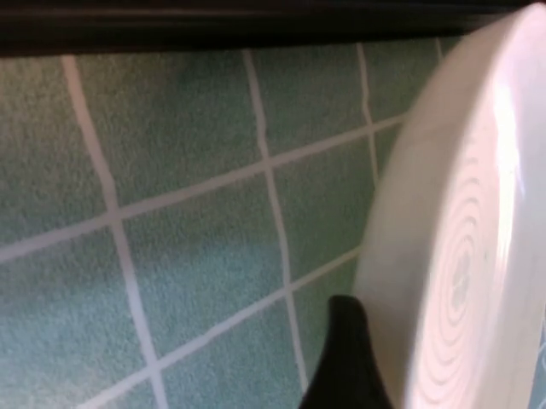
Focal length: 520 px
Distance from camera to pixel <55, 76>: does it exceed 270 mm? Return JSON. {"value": false}
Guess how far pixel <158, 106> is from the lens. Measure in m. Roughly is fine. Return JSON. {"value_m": 0.13}
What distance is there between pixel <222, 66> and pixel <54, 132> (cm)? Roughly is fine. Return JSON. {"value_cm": 5}
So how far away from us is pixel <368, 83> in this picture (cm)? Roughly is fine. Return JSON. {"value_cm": 19}
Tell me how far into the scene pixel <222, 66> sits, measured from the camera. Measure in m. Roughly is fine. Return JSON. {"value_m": 0.14}
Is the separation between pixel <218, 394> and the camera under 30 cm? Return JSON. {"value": true}
